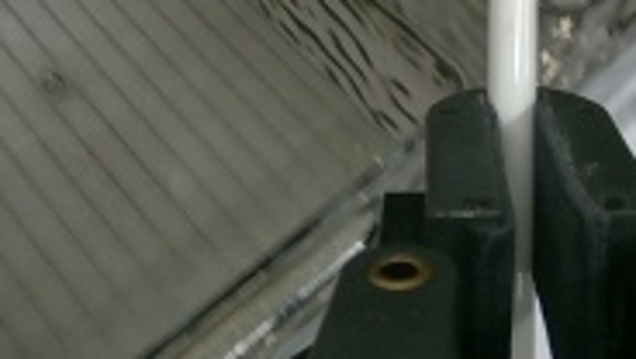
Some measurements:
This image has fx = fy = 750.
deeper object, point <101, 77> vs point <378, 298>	point <101, 77>
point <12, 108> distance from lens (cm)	28.6
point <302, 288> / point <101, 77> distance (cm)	13.1
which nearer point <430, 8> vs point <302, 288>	point <302, 288>
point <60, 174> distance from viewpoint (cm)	27.4
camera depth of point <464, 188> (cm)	7.7
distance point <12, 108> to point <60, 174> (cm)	3.4
